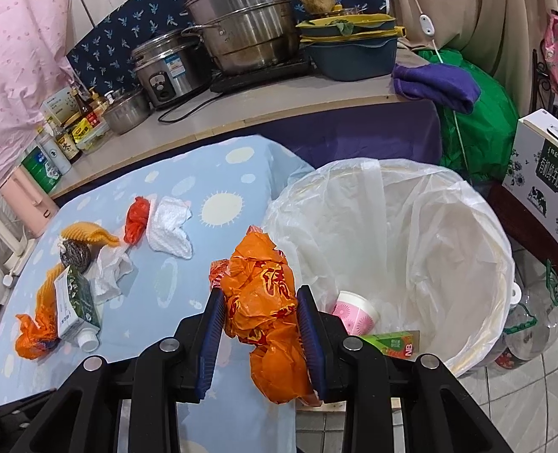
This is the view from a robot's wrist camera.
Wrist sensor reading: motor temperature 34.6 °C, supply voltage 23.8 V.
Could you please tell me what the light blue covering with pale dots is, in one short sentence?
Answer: It is a tablecloth.
ok so the point at (460, 214) and the white-lined trash bin at (428, 242), which one is further away from the camera in this shot
Use a full sentence.
Answer: Seen from the camera, of the point at (460, 214) and the white-lined trash bin at (428, 242) the further one is the white-lined trash bin at (428, 242).
Find the real distance, not the image one, between the pink paper cup at (356, 310) and the green box at (392, 342). Use a full sentence.
Answer: The green box at (392, 342) lies at a distance from the pink paper cup at (356, 310) of about 80 millimeters.
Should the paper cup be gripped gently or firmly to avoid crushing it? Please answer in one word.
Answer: Gently.
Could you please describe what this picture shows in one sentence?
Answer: A black two-fingered gripper holds a crumpled orange plastic bag near a white-lined bin, beside a table with scattered litter and a counter with cookware behind it.
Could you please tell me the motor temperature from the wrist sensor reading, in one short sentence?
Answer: The motor temperature is 34.6 °C.
